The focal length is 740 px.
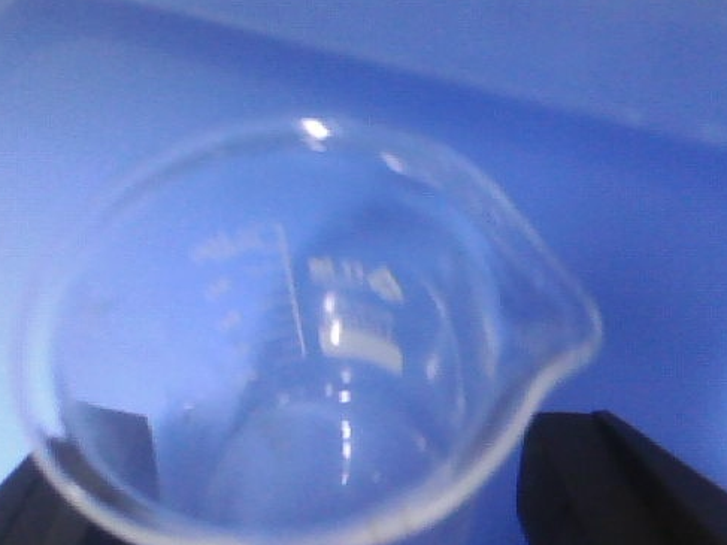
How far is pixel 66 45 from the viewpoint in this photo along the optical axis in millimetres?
235

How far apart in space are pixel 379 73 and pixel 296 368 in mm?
105

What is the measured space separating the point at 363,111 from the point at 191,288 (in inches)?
3.03

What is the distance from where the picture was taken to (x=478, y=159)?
0.206m

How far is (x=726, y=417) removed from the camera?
0.529 ft

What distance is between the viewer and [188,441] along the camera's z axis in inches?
6.01

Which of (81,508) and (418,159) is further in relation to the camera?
(418,159)

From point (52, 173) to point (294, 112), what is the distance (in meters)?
0.071

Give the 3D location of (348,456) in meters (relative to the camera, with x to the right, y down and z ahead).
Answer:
(-0.003, 0.038, 0.151)

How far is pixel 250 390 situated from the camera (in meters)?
0.159

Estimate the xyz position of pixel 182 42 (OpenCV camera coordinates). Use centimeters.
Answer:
(-5.8, -7.4, 23.5)

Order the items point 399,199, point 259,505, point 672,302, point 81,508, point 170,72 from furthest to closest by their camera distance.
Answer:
point 170,72 > point 399,199 > point 672,302 > point 259,505 > point 81,508

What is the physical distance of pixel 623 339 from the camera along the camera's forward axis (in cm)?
17.3

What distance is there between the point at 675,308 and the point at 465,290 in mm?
49

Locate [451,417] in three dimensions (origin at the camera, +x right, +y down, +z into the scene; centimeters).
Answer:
(1.9, 3.1, 15.7)

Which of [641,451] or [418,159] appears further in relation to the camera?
[418,159]

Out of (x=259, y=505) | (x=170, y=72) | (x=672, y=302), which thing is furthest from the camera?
(x=170, y=72)

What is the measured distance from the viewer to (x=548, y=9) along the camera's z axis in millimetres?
209

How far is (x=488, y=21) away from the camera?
8.47 inches

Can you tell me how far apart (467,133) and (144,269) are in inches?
3.83

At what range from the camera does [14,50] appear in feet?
0.766

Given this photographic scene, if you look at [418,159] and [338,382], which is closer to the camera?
[338,382]

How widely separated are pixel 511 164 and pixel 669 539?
137 millimetres
